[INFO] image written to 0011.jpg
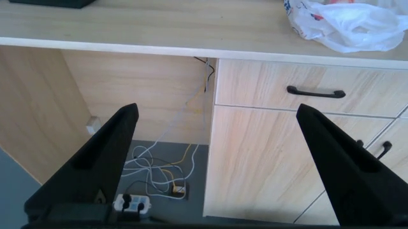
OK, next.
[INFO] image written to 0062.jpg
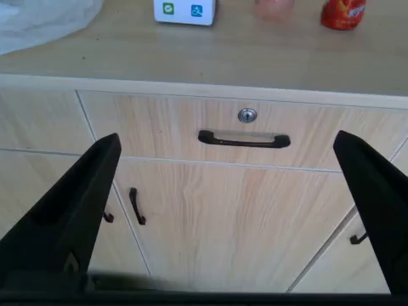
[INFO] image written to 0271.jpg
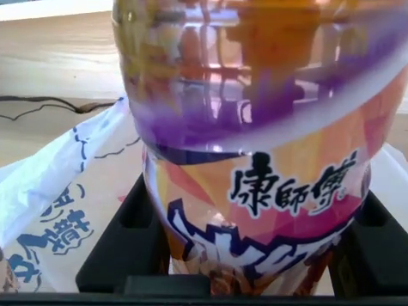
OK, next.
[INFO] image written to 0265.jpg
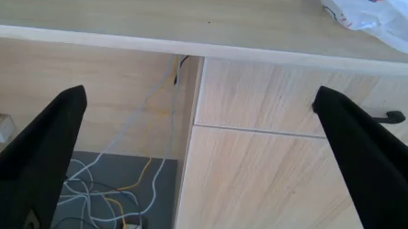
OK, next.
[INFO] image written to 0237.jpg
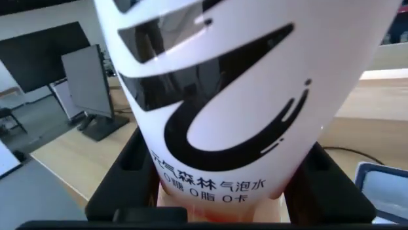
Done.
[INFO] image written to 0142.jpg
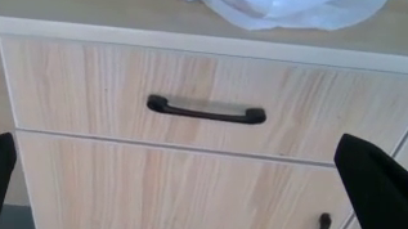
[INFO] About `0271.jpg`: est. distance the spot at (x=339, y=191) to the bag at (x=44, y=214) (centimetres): 16.2
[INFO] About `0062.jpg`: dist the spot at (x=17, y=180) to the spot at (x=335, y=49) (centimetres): 59.2
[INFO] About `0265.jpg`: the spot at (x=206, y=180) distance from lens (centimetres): 57.1
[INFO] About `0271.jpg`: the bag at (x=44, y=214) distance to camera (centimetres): 16.6
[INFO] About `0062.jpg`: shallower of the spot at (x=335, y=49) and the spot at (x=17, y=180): spot at (x=335, y=49)
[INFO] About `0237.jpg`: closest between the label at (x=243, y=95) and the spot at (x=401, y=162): label at (x=243, y=95)
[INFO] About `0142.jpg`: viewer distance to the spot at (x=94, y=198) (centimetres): 55.8
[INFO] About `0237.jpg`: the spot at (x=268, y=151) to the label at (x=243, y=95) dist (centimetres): 2.1
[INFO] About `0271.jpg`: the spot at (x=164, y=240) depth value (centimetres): 8.5
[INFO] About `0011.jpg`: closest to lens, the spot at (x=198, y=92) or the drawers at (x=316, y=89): drawers at (x=316, y=89)
